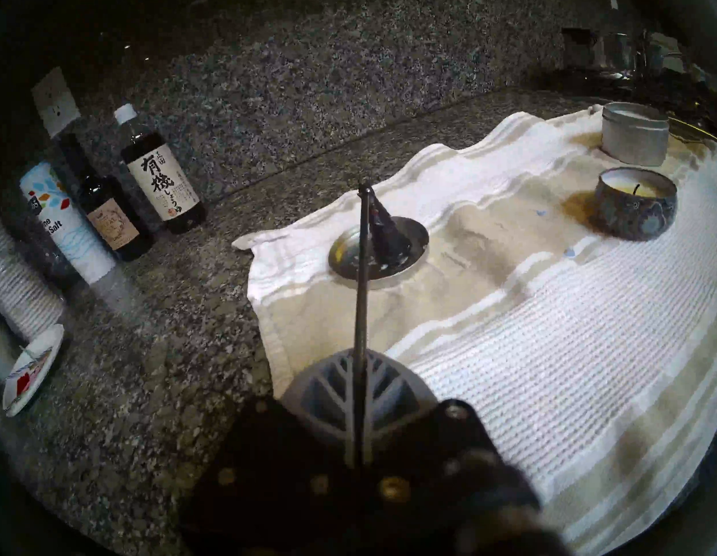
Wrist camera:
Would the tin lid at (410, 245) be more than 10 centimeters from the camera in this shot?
yep

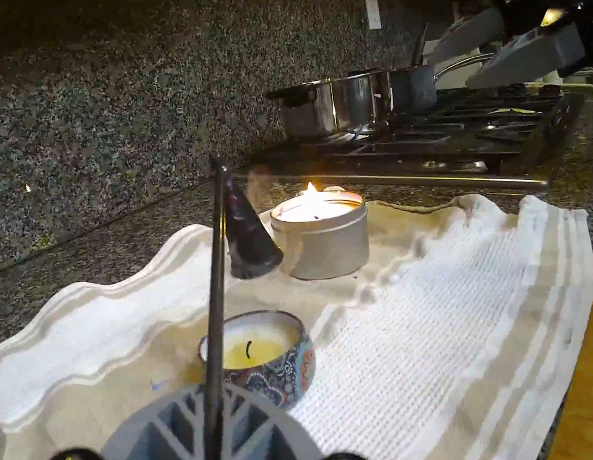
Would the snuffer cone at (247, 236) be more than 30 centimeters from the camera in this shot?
nope

